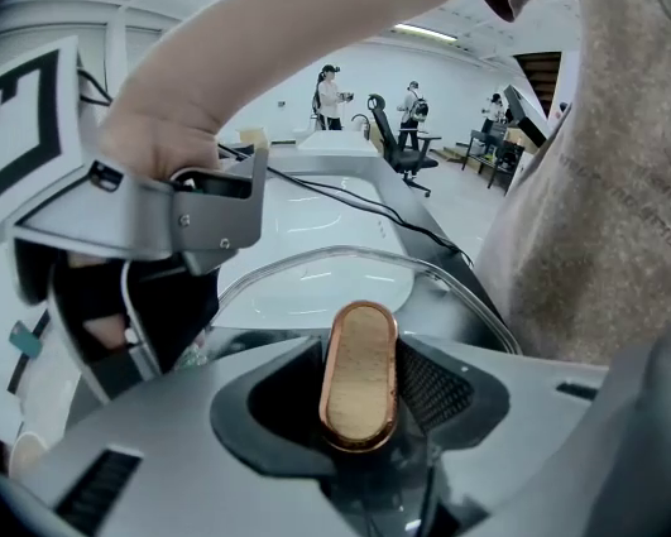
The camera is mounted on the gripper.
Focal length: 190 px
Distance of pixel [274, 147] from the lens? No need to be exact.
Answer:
around 4.0 m
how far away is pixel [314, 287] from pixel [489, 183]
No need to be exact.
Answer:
around 3.6 m
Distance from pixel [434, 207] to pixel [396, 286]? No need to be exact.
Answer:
around 2.1 m
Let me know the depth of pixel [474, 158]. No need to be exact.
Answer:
around 2.6 m
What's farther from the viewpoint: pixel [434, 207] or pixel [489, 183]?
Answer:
pixel [489, 183]
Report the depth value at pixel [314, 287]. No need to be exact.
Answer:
around 0.2 m
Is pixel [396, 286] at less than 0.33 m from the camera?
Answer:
yes
